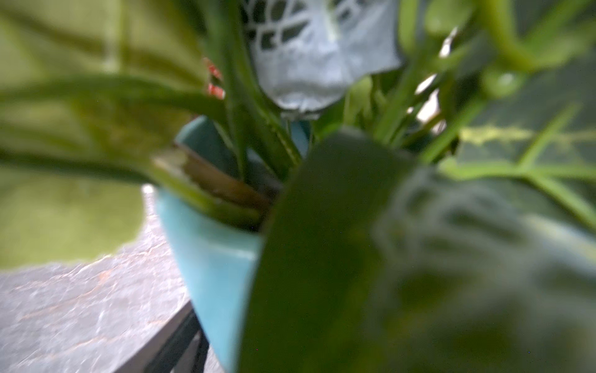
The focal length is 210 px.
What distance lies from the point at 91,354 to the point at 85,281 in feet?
0.306

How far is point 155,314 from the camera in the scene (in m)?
0.228

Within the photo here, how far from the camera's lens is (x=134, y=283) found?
0.255m

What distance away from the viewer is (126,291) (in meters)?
0.247

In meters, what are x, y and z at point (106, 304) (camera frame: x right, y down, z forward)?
(-0.221, 0.129, 0.236)

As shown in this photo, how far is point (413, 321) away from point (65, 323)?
1.123ft

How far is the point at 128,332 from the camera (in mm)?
215

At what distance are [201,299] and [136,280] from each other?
0.271m

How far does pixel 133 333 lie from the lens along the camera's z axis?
214 millimetres

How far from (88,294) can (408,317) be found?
34.8 centimetres

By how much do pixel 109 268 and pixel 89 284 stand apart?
0.071ft

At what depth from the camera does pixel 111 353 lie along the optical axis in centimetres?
20.2

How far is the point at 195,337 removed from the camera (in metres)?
0.077

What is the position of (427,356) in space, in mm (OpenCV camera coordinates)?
(28, 37, 47)

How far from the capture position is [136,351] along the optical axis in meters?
0.203

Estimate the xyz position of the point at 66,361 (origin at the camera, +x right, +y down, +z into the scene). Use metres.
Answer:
(-0.220, 0.157, 0.197)

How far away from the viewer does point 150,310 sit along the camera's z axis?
0.759 feet
